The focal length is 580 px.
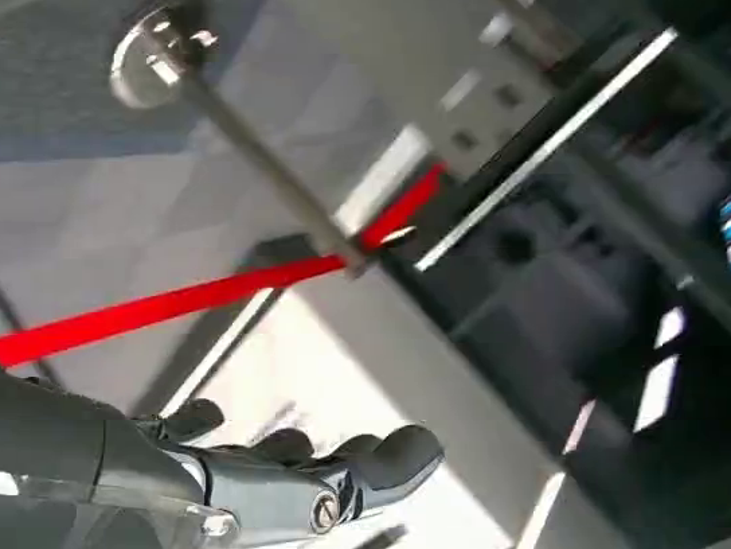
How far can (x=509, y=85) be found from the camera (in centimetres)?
106.2

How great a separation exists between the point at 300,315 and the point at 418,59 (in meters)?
2.290

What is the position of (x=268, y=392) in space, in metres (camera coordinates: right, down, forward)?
(-0.587, 0.704, 3.418)

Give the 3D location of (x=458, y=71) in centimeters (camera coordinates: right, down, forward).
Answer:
(16.5, -36.7, 109.9)

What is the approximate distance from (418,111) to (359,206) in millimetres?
2745

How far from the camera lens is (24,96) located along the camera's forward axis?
1.455m

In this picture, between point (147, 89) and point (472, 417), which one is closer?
point (147, 89)

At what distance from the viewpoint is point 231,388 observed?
3.524 meters

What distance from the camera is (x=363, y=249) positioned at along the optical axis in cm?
147.5

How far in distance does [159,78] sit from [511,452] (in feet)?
9.150

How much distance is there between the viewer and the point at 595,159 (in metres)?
3.357

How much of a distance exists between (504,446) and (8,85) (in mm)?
3078

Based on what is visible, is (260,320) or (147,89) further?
(260,320)

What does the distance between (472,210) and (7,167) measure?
53.19 inches

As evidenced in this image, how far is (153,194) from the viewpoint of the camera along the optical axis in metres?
2.213

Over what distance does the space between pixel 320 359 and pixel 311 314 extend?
0.860 ft

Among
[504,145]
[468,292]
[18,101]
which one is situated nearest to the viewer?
[504,145]

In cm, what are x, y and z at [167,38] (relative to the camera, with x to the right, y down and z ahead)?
(-58.0, -69.1, 165.6)

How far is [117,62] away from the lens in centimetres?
157.0

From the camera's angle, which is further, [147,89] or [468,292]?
[468,292]

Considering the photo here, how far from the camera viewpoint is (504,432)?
11.704ft

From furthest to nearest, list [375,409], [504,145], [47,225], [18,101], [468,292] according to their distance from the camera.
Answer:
[468,292] → [375,409] → [47,225] → [18,101] → [504,145]

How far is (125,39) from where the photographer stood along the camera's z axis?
1540mm
